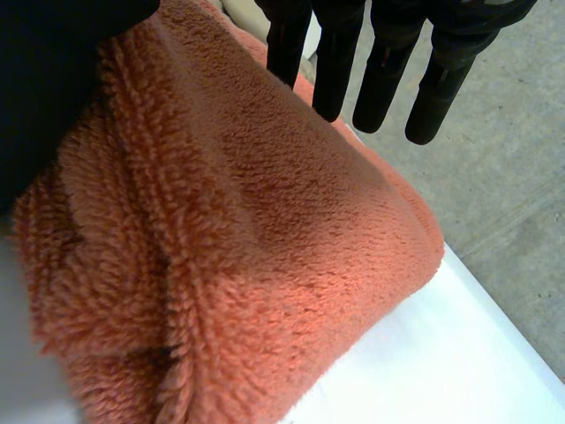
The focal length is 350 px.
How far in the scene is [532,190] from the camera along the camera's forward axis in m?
0.543

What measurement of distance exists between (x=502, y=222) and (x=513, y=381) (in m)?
0.336

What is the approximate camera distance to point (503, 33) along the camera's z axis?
600 mm

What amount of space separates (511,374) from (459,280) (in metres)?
0.134

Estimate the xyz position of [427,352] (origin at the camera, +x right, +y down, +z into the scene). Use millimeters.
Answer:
(92, 89, 214)

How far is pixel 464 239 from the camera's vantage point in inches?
23.27

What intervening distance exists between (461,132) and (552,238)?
0.738 feet

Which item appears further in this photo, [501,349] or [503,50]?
[503,50]

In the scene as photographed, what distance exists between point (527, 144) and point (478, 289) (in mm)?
252

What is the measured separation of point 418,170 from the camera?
657mm

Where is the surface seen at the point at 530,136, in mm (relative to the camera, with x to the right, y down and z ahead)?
(404, -117, 555)

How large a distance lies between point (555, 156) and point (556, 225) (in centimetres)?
10.7

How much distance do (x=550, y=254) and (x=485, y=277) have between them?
0.094m

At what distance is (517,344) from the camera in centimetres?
43.0

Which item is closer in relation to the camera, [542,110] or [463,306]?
[463,306]

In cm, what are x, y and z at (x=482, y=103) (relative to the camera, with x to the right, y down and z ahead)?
(35.7, -18.5, 60.6)

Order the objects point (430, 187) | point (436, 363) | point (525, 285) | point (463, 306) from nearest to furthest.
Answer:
point (436, 363) < point (463, 306) < point (525, 285) < point (430, 187)

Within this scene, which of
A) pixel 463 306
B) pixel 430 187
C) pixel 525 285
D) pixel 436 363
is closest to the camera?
pixel 436 363

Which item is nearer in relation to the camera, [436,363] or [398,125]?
[436,363]

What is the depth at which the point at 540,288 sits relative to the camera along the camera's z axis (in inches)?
20.41

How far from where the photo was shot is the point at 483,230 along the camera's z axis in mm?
576

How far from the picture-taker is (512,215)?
1.818 ft

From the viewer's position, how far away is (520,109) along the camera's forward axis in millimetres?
569
